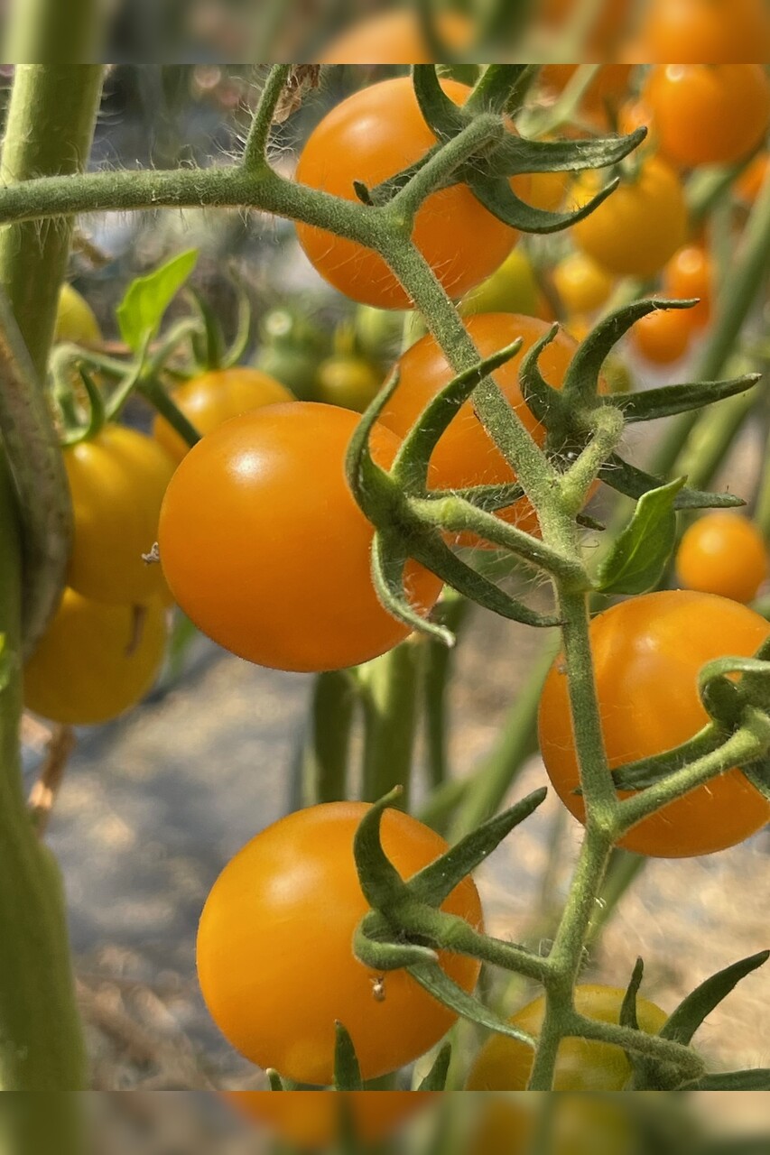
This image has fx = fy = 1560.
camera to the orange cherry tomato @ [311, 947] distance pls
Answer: 14.7 cm
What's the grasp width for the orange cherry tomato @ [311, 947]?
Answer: 2.7 cm
